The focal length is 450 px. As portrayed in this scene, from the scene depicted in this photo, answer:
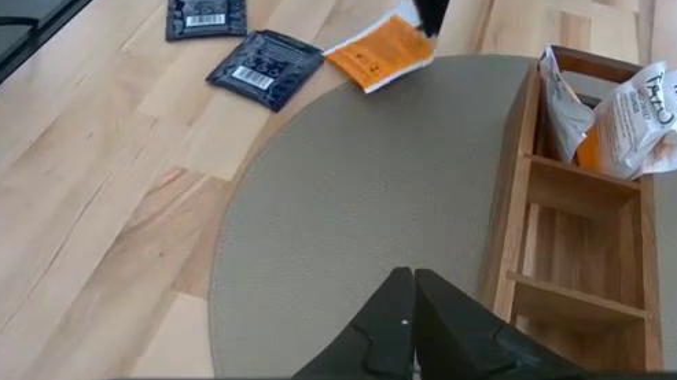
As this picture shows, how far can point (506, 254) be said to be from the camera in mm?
214

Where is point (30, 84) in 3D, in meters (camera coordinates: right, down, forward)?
(-0.227, -0.078, 0.351)

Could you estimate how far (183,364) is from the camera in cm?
23.6

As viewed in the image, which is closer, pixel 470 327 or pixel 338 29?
pixel 470 327

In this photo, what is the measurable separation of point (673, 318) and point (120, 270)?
32.7 cm

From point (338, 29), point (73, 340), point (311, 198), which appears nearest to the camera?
point (73, 340)

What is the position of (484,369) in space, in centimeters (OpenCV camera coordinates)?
(2.0, 2.5, 5.9)

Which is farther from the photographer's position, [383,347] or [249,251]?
[249,251]

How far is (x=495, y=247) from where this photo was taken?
24.6 cm

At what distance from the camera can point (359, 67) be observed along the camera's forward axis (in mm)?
357

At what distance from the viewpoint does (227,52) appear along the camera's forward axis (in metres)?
0.37

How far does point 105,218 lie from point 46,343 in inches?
3.04

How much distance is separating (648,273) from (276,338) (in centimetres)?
19.6

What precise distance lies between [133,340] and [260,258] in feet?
0.26

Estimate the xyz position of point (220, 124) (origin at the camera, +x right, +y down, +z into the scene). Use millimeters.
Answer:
(-84, -47, 330)

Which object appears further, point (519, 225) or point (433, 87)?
point (433, 87)

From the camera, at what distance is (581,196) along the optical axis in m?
0.25

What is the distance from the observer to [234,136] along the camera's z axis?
1.061 feet

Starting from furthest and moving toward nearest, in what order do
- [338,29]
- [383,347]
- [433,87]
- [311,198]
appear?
1. [338,29]
2. [433,87]
3. [311,198]
4. [383,347]

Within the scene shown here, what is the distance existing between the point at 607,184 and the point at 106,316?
28.9 cm

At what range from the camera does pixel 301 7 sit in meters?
0.41

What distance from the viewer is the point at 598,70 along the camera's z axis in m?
0.27
